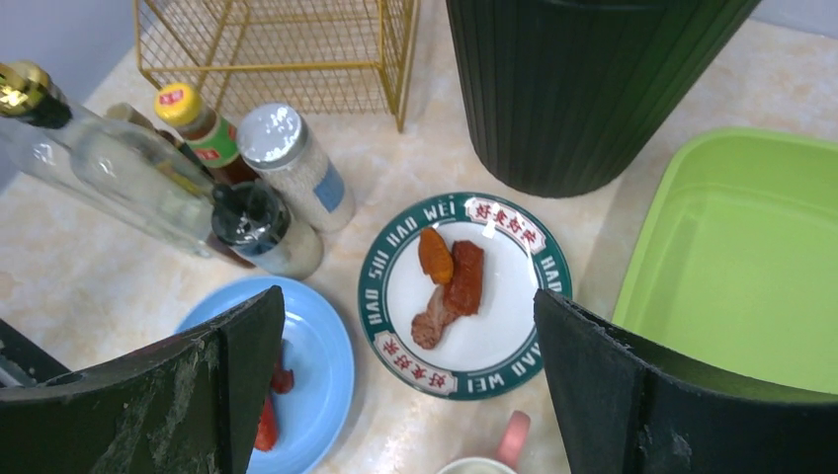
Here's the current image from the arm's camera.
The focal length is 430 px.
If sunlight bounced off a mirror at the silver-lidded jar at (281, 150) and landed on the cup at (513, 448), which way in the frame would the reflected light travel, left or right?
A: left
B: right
B
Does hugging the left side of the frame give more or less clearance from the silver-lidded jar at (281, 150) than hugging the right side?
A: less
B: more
A
